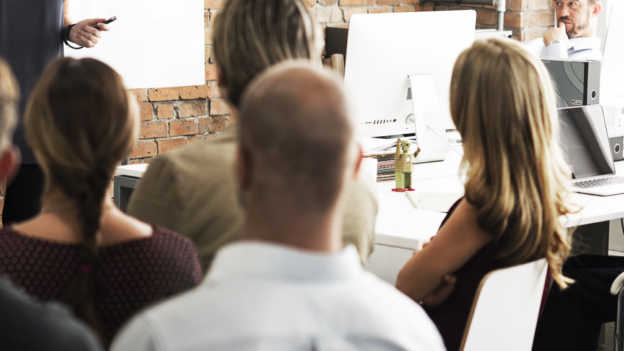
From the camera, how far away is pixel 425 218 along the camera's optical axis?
9.71 feet

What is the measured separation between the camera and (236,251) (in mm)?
1202

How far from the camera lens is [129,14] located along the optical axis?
5.06 m

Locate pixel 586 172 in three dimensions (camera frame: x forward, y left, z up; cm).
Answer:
(361, -83, 1)

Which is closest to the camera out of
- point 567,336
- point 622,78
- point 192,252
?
point 192,252

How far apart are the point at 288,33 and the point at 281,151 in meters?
0.85

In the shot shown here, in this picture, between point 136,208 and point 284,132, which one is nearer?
point 284,132

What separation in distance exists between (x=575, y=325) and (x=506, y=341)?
785 mm

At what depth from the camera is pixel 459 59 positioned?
7.50ft

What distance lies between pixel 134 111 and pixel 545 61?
256 centimetres

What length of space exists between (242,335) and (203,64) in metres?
4.34

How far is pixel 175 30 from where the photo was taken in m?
5.26

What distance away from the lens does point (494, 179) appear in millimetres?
2222

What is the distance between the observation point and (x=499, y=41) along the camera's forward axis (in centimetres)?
230

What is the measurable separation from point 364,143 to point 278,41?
6.50 feet

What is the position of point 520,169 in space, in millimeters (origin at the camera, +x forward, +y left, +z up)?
(2231, -390, 10)

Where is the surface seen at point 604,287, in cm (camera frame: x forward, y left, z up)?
(305, -75, -29)

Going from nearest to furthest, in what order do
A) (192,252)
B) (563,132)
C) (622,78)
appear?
(192,252)
(563,132)
(622,78)

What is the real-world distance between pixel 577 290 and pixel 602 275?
8 cm

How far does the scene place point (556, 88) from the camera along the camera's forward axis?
13.1ft

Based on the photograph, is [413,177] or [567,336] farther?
[413,177]

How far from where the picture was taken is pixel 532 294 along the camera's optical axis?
2296 millimetres

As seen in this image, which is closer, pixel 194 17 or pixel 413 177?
pixel 413 177
